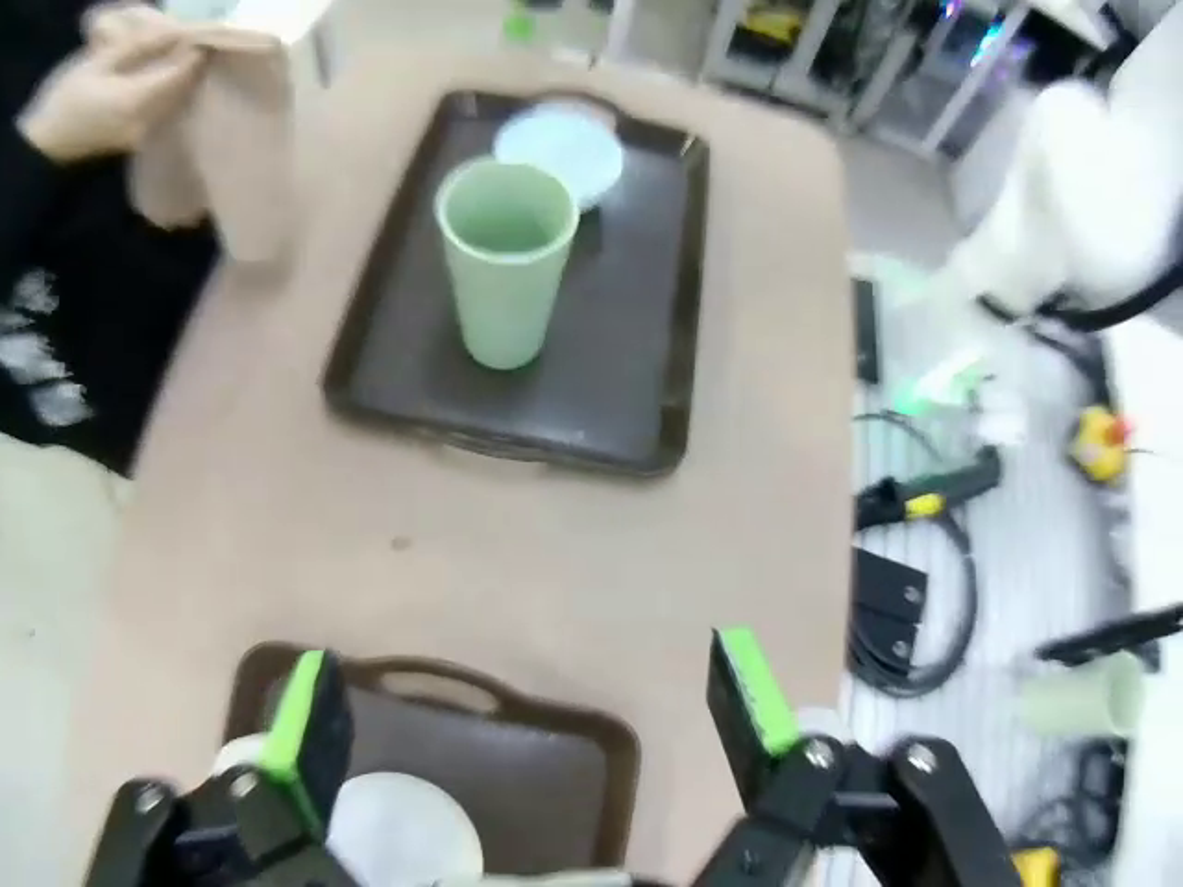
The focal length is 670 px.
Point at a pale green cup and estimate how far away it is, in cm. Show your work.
Position in the image: (507, 217)
Endpoints: (444, 248), (560, 281)
Span in pixels = sqrt((560 - 444)**2 + (281 - 248)**2) = 121 px
Physical span ~ 7.9 cm
Depth = focal length * physical span / span in pixels = 670 * 7.9 / 121 = 43.7 cm
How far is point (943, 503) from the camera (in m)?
0.675
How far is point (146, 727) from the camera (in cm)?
40.3
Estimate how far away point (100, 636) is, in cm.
42.0
